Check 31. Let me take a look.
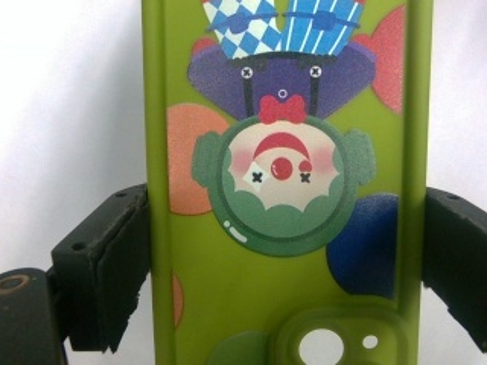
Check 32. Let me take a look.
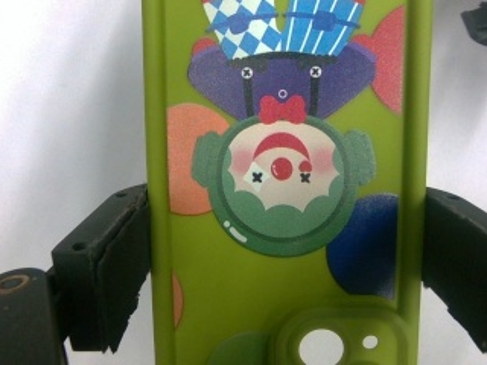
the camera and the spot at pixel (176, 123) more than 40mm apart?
Yep
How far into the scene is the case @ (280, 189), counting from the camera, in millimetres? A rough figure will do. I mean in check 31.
83mm
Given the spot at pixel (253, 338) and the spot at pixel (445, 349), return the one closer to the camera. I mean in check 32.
The spot at pixel (253, 338)
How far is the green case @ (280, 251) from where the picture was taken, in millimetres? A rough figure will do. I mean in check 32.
84mm
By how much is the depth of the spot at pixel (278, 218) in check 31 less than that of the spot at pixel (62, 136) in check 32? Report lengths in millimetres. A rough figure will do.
73mm
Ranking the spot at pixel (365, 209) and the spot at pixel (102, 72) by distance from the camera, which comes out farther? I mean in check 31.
The spot at pixel (102, 72)
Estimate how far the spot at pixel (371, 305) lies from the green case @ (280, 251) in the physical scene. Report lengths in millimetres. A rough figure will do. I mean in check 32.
27mm
